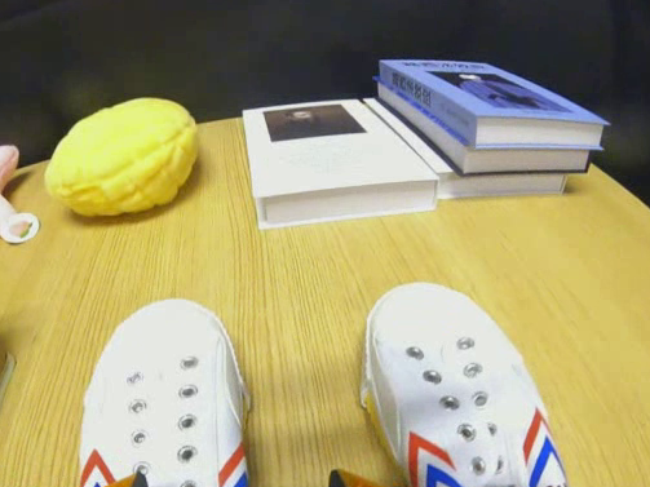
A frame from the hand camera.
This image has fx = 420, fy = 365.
### In this photo, does point (458, 111) lie less than 6 inches from the point the shot was taken from?
[A] No
[B] Yes
[A] No

### Determine whether point (60, 399) is positioned farther from the camera than the counter at (305, 251).
[A] No
[B] Yes
[A] No

### Please tell me the depth of point (200, 212) as seen from the camera.
[A] 16 inches
[B] 34 inches
[A] 16 inches

### What's the camera depth reading for point (487, 242)?
[A] 29 inches
[B] 13 inches
[B] 13 inches

### Is it the case that point (371, 385) lies farther from the camera than point (297, 114)?
[A] Yes
[B] No
[B] No

### How far away from the viewer does point (420, 230) sit?
[A] 14 inches
[B] 27 inches
[A] 14 inches

### Using depth, how far is point (420, 230) from the counter at (305, 251)?
[A] 2 inches
[B] 4 inches
[C] 6 inches
[D] 3 inches
[B] 4 inches

